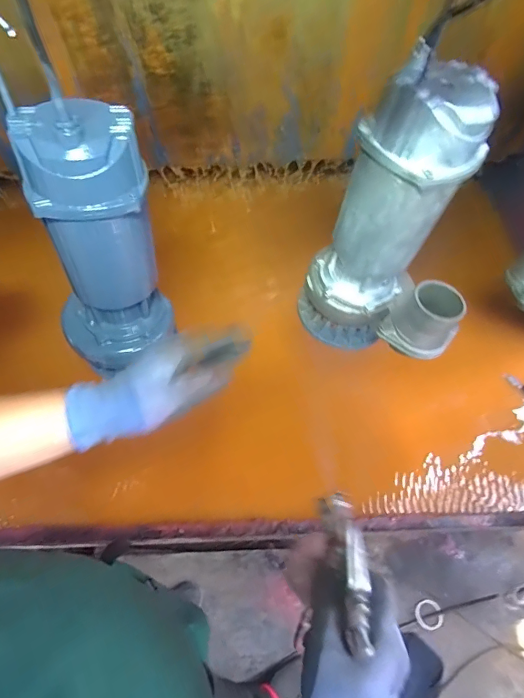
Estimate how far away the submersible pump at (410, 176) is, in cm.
54.9
